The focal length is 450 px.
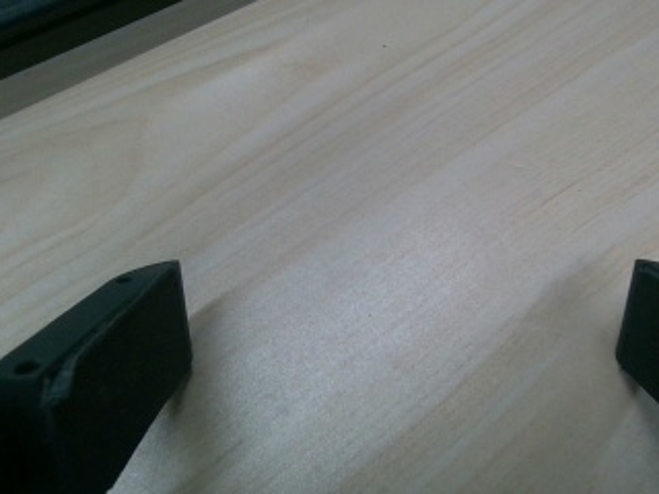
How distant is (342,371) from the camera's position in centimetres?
9.9

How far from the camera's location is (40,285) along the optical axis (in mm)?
108

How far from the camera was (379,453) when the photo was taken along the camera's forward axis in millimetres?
91

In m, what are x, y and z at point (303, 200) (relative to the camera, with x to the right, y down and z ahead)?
(-0.007, -0.012, 0.121)

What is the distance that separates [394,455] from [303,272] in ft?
0.152

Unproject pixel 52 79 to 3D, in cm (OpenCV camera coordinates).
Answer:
(-9.1, -5.5, 15.2)

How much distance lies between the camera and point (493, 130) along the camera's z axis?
128 millimetres

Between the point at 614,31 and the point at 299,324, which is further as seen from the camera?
the point at 614,31

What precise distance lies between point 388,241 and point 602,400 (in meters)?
0.059

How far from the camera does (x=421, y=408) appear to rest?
0.095 meters

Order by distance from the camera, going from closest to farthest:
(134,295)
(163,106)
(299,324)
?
(134,295) → (299,324) → (163,106)

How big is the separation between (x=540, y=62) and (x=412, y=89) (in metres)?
0.044

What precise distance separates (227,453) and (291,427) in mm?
14

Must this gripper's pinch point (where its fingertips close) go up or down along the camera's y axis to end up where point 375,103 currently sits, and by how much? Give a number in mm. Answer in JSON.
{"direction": "up", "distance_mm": 51}

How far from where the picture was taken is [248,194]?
0.406 ft

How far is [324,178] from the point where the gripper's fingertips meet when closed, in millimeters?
34

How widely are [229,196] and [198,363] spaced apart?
1.95 inches

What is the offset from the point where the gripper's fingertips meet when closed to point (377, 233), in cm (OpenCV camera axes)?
(-0.4, -1.1, 0.2)

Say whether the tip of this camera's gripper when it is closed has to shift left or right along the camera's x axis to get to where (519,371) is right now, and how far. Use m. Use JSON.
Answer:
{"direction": "right", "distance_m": 0.025}

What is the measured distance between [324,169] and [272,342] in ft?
0.164

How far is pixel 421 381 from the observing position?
97 millimetres

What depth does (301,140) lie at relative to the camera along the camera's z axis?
13.1cm

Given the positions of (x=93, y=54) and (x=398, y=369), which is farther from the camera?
(x=93, y=54)

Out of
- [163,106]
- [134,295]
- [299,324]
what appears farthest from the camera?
[163,106]

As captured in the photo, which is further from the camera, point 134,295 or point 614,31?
point 614,31

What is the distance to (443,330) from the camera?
0.335 feet

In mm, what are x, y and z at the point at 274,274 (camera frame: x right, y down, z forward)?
(-13, 7, 112)
